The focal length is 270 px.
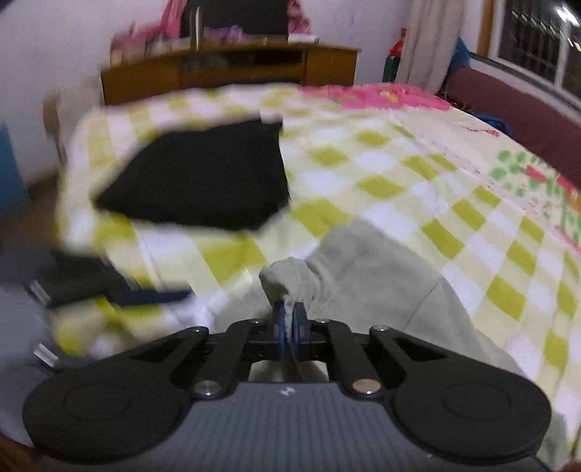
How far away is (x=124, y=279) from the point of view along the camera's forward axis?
14.7cm

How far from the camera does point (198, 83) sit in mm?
987

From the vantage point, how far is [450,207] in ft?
1.130

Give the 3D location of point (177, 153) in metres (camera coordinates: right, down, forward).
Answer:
(-0.154, -0.129, 0.342)

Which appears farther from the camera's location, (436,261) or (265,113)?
(265,113)

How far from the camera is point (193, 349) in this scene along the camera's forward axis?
7.0 centimetres

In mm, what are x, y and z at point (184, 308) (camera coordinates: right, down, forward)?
(-84, 52, 208)

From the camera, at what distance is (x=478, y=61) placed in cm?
138.2

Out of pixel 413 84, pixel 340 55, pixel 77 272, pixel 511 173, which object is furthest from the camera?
pixel 413 84

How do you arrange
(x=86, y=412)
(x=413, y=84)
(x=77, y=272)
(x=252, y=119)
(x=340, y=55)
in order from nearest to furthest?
(x=86, y=412) < (x=77, y=272) < (x=252, y=119) < (x=340, y=55) < (x=413, y=84)

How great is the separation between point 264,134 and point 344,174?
12.5 centimetres

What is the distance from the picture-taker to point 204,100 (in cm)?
62.1

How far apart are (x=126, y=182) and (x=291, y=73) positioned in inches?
46.95

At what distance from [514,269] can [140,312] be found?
43.6cm

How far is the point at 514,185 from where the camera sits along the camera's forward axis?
0.443 metres

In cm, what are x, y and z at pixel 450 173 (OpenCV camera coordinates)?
(30.2, -13.3, 42.0)

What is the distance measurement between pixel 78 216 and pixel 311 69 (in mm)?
1333

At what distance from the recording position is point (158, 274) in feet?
0.758

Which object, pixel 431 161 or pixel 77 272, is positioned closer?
pixel 77 272

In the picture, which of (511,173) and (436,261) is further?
(511,173)

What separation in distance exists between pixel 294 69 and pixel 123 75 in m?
0.822

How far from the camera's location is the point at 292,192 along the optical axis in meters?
0.336

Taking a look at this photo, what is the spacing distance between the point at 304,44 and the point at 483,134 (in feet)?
3.154
